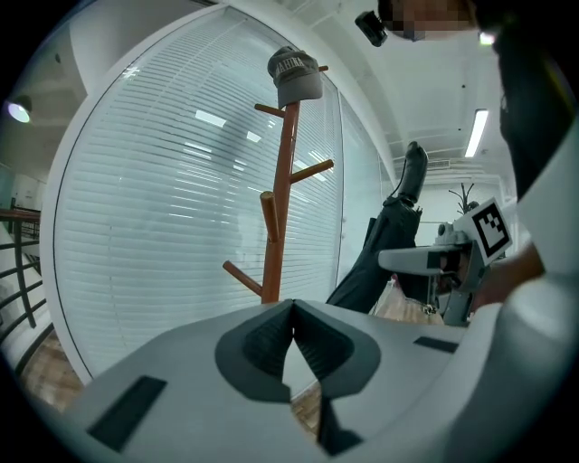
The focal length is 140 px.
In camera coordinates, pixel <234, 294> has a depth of 37.3cm.
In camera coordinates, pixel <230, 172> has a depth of 35.7cm.
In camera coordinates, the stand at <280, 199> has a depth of 24.1cm.
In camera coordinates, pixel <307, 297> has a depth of 59.5cm.
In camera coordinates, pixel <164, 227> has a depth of 25.2cm.
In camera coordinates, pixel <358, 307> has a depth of 16.9cm.
